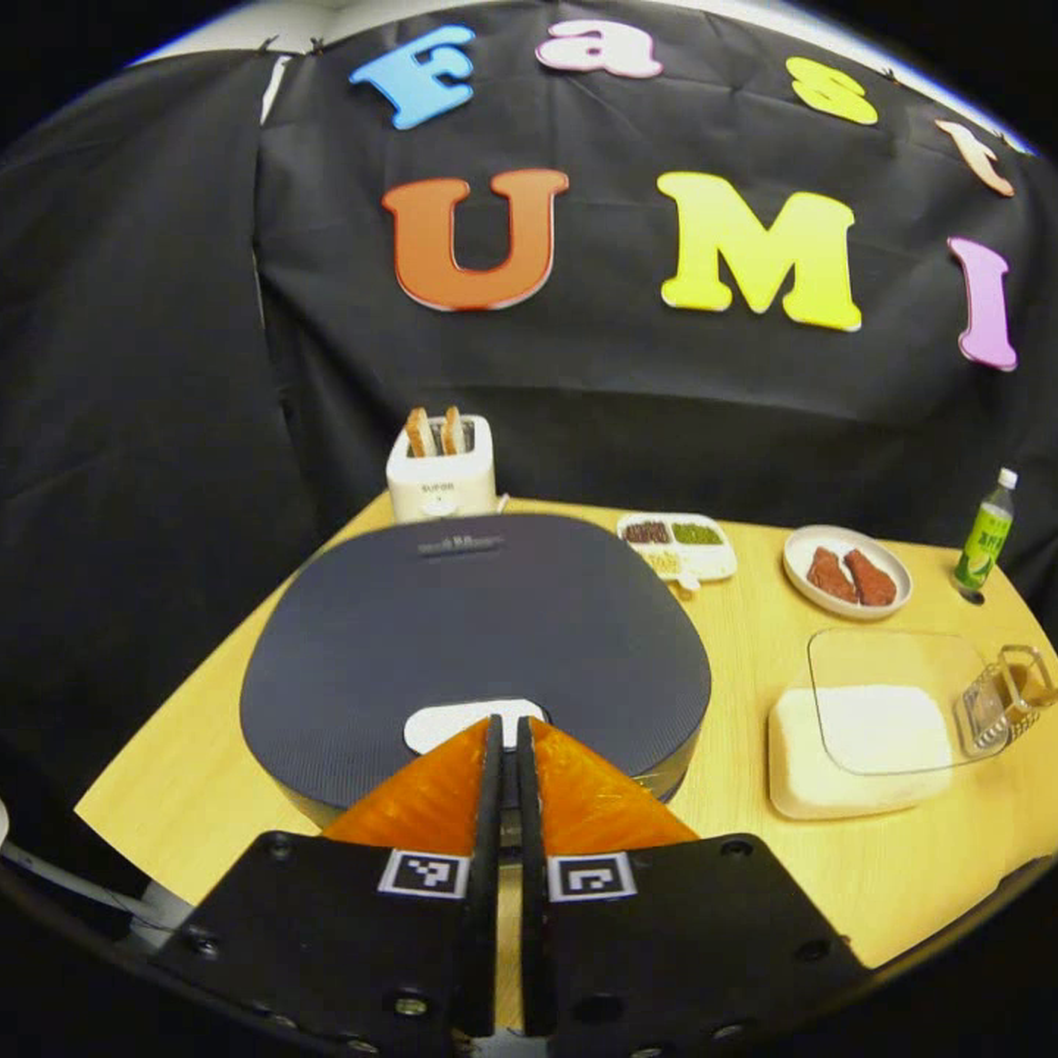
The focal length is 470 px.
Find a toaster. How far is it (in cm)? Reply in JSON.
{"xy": [440, 470], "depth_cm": 50.3}
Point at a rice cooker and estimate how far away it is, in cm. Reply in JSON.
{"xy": [476, 632], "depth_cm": 19.9}
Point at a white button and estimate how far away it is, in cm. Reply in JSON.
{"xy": [438, 728], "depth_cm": 15.1}
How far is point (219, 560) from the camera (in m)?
0.750
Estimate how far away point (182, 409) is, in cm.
60.9
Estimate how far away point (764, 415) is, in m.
0.697
